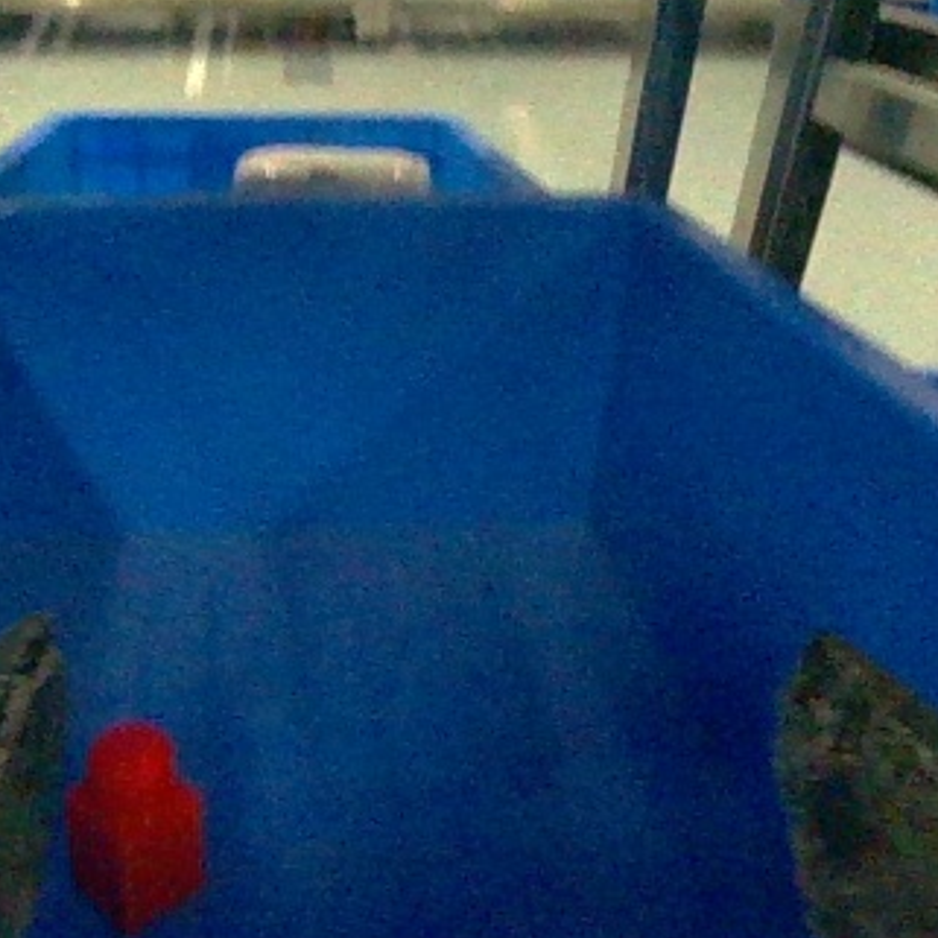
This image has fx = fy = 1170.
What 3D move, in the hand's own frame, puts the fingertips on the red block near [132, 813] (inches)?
Go 2.5in left, 8.2in down and 6.1in forward.
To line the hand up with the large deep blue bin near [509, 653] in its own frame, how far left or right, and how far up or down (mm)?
You'd move 70mm right and 278mm down.
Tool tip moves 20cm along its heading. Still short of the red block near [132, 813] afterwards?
No
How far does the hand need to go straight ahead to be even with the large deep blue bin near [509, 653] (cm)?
Roughly 30.1cm ahead of the tips.
